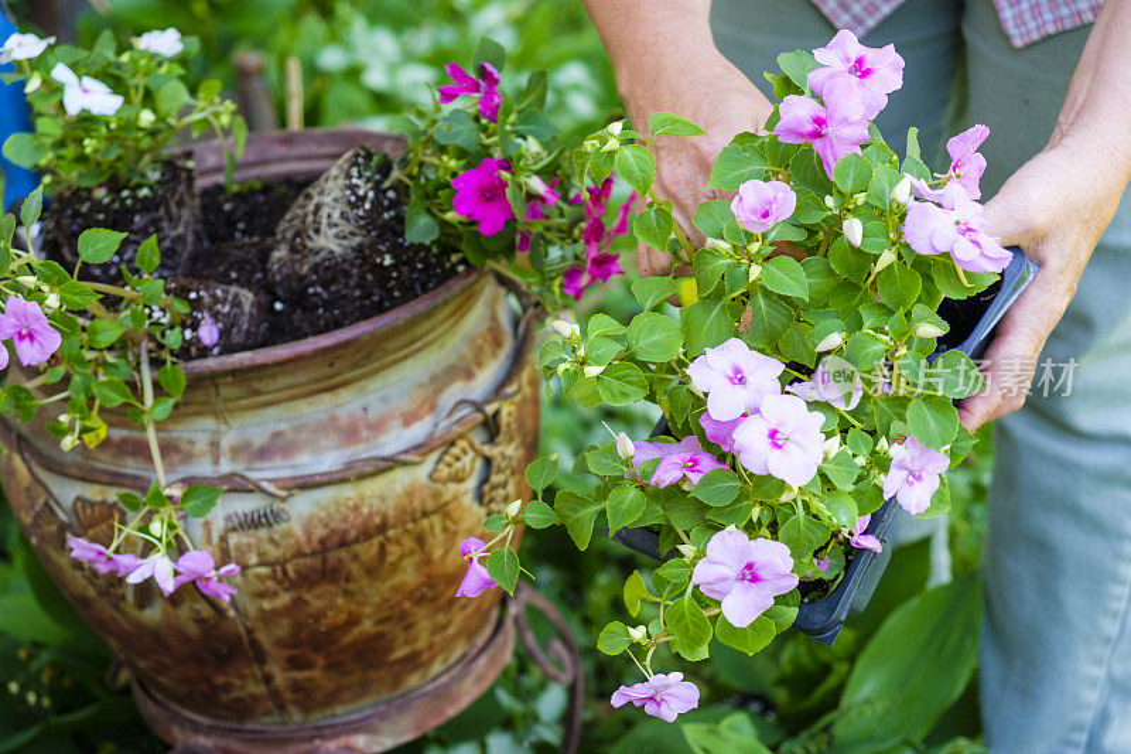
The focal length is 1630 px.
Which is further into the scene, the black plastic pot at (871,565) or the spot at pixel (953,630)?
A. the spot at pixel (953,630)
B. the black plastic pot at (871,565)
A.
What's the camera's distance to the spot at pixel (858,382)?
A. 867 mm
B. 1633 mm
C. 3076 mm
A.
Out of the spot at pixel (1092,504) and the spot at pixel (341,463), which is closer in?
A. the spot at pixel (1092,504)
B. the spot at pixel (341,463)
B.
